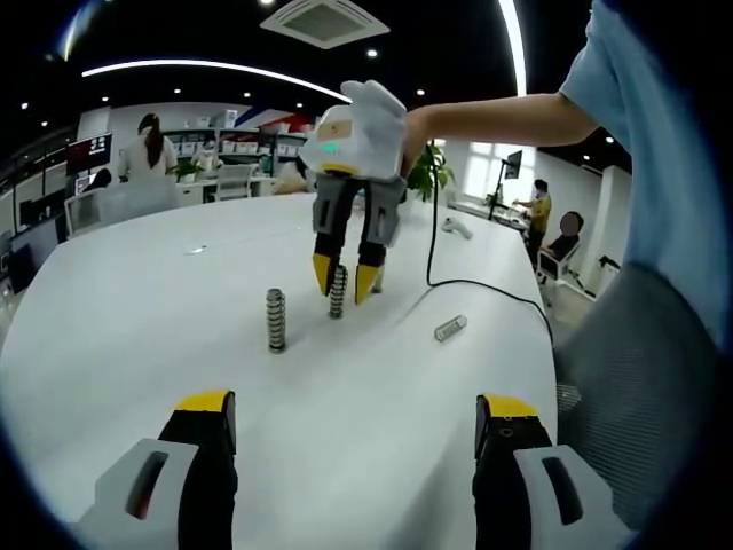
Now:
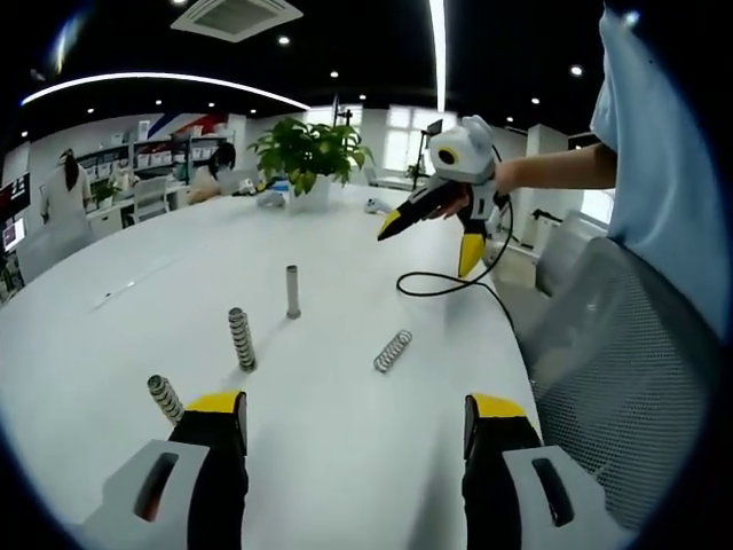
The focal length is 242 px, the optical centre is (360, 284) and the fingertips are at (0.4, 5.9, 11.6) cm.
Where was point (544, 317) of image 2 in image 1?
[578, 334]
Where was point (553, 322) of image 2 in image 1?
[584, 338]
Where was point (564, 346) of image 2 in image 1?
[590, 360]
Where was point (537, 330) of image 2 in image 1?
[571, 344]
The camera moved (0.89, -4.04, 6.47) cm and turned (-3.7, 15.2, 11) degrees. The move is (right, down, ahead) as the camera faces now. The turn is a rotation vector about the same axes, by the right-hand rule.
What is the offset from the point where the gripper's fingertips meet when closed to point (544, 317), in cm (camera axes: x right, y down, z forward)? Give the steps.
Same point in image 1: (578, 334)
Lens distortion: too large to triangulate
Depth ≈ 22.5 cm
Right of the camera ≈ 22.0 cm
Down from the camera ≈ 4.0 cm
From the fingertips = (right, down, depth) - fingertips = (22.0, 4.0, 22.5) - (0.4, 5.9, 11.6) = (21.6, -1.9, 10.9) cm
Would the fingertips close on that exact spot? no
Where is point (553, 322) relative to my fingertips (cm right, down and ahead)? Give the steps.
Same point in image 1: (584, 338)
Lens distortion: too large to triangulate
Depth ≈ 21.1 cm
Right of the camera ≈ 22.4 cm
Down from the camera ≈ 4.4 cm
From the fingertips = (right, down, depth) - fingertips = (22.4, 4.4, 21.1) - (0.4, 5.9, 11.6) = (22.0, -1.5, 9.5) cm
Would the fingertips close on that exact spot? no
